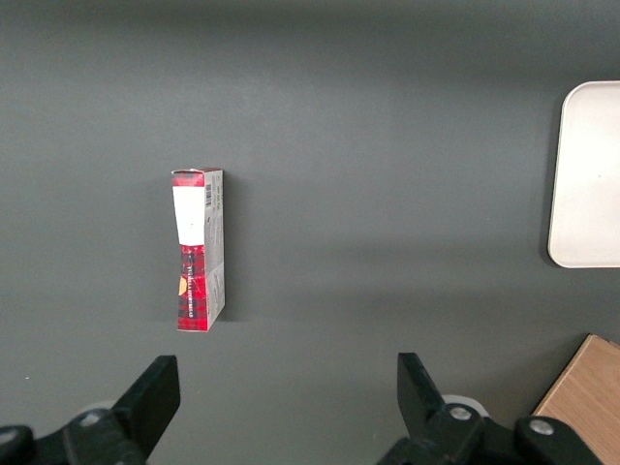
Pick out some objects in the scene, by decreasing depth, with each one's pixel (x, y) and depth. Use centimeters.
- white tray: [585, 225]; 53.9 cm
- brown wooden block: [585, 396]; 52.8 cm
- red and white box: [198, 194]; 42.9 cm

